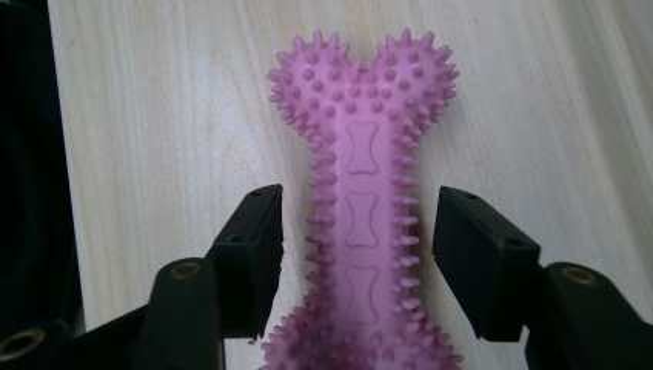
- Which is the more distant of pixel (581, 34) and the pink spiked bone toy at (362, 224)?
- Pixel (581, 34)
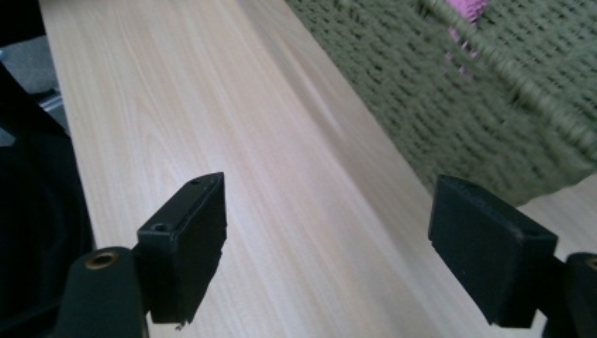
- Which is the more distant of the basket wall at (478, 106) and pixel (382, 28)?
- Pixel (382, 28)
